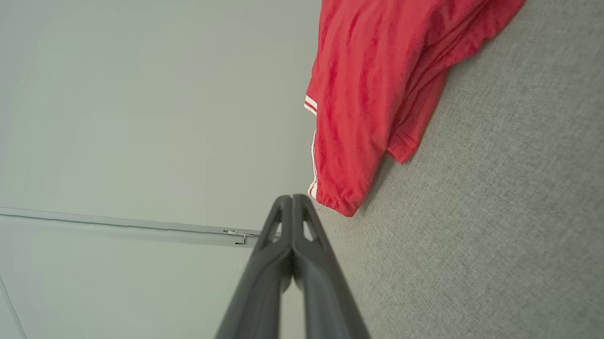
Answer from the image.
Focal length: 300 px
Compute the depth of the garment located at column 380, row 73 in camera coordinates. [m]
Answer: 0.187m, roughly.
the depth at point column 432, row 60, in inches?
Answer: 6.6in or so.
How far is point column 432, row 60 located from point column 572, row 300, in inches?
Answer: Estimated: 5.0in.
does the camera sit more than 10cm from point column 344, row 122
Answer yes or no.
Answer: yes
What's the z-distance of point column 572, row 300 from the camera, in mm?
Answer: Close to 117mm.
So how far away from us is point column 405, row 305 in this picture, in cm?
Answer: Depth: 19.6cm.
